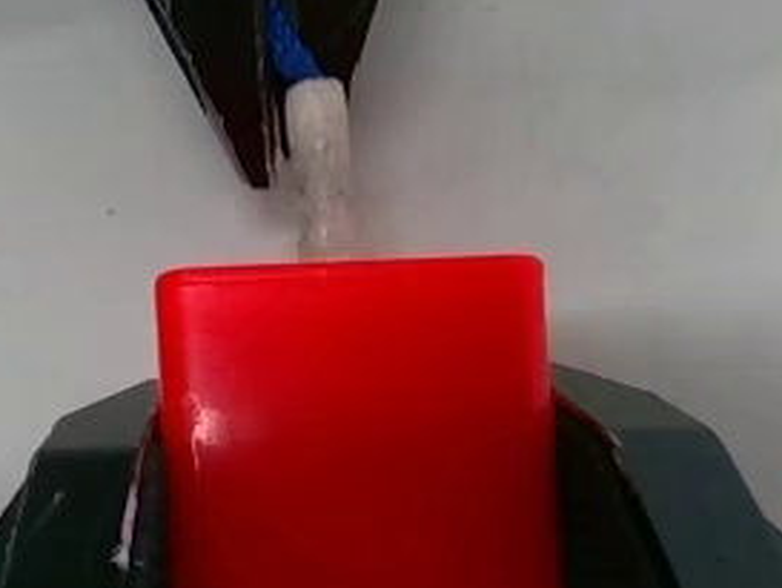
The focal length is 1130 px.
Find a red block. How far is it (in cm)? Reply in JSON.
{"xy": [356, 454], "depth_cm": 8.1}
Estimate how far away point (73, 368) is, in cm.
10.9
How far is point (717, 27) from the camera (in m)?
0.112
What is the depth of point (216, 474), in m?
0.082
